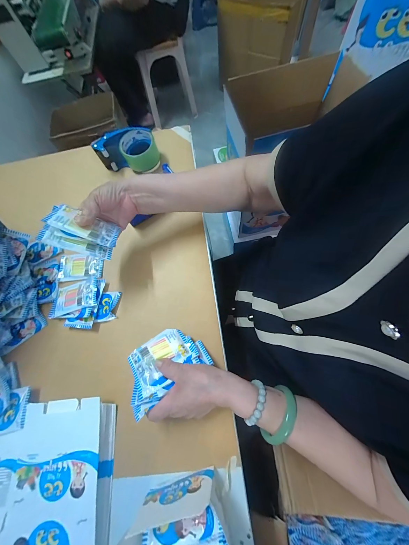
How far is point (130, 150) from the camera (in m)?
0.477
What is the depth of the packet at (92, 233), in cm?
33.4
